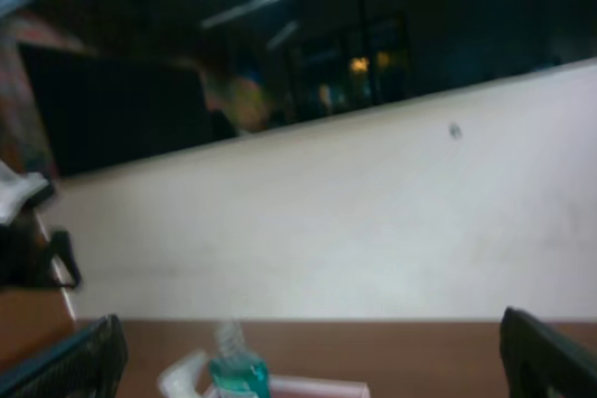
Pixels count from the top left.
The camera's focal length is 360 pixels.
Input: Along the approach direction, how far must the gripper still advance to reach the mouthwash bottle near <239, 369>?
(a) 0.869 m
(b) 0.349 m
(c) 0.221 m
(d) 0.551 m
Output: c
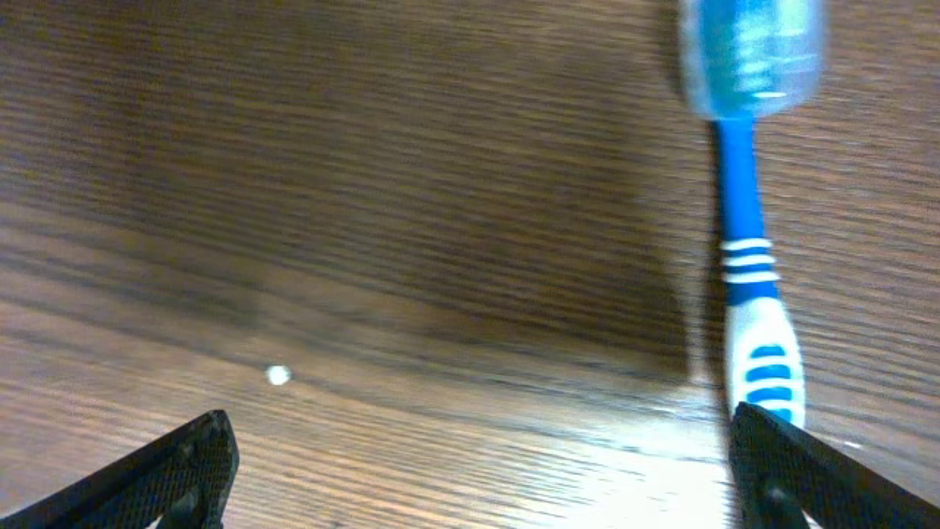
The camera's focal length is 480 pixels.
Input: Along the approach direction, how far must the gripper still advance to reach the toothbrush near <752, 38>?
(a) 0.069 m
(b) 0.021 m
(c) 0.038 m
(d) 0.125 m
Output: b
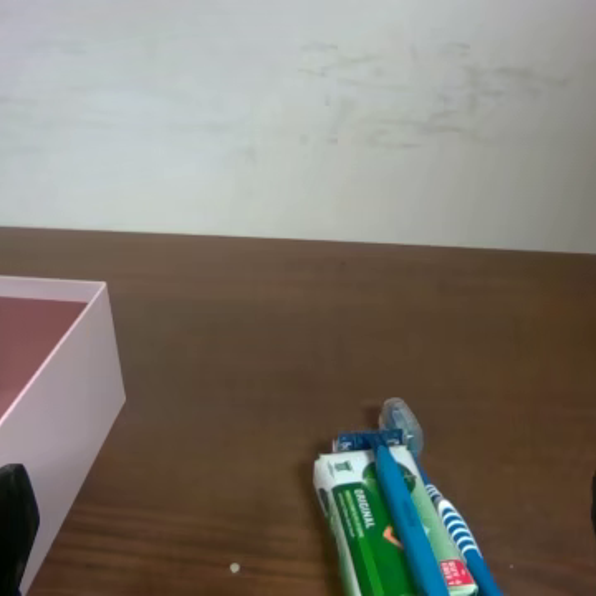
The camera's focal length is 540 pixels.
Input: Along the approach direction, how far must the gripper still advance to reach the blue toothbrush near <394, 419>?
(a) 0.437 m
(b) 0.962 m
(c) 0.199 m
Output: c
